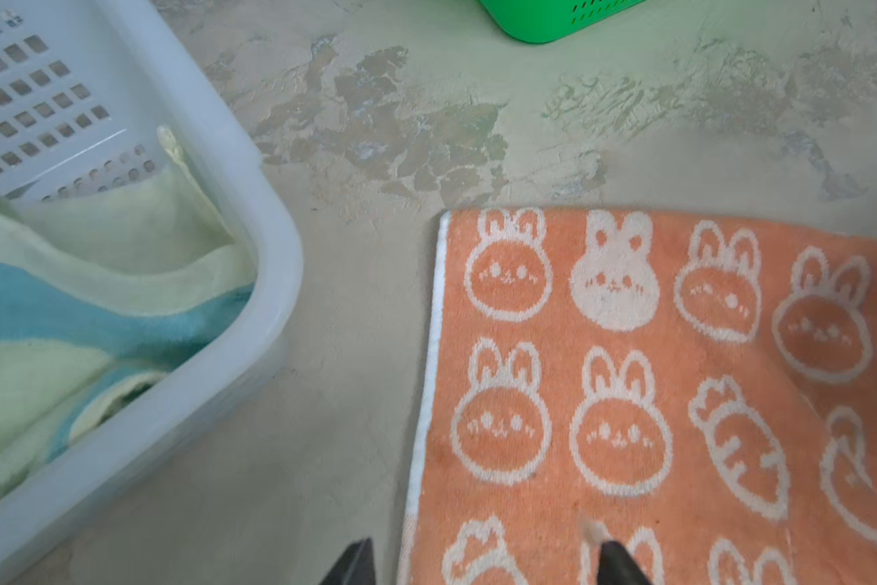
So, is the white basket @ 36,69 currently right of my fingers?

No

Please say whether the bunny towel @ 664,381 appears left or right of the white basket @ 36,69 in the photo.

right

